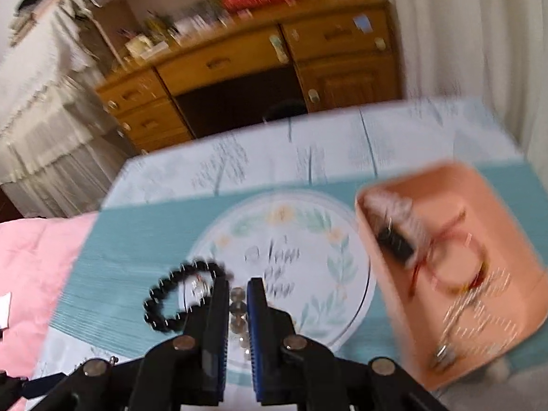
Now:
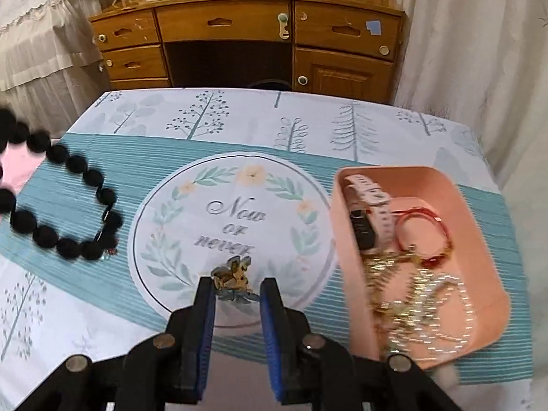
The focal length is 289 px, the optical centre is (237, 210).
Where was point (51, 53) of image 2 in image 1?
[68, 130]
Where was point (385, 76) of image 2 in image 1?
[390, 67]
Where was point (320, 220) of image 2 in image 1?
[352, 244]
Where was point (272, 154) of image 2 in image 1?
[296, 188]
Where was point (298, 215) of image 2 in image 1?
[331, 244]
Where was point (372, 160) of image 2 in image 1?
[391, 169]
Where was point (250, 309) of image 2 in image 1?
hidden
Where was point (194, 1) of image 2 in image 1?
[188, 49]
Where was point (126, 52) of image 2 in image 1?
[140, 113]
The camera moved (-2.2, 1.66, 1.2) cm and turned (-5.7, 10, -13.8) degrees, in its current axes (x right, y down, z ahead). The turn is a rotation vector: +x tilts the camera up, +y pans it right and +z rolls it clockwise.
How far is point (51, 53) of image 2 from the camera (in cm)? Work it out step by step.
Match in image 1: (68, 130)
Lens distortion: too large to triangulate
Estimated depth: about 96.1 cm
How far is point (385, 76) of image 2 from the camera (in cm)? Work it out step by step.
Match in image 1: (390, 67)
Lens distortion: too large to triangulate
Estimated depth: about 78.3 cm
